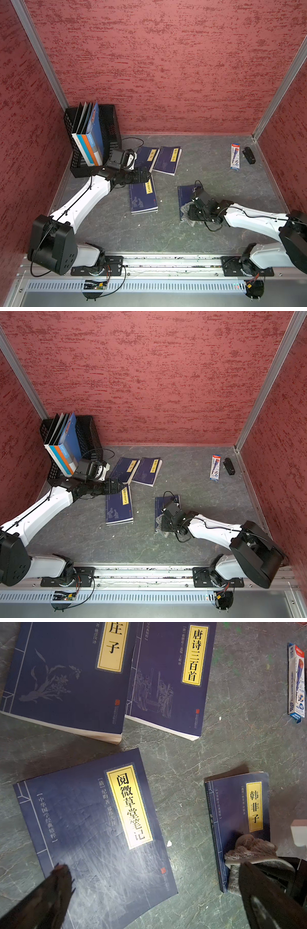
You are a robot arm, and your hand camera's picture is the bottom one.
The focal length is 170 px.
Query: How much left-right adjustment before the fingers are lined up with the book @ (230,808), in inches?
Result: It comes to 5.4 in right.
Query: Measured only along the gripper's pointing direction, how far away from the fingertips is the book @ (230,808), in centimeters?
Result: Roughly 19.4 cm ahead of the tips.
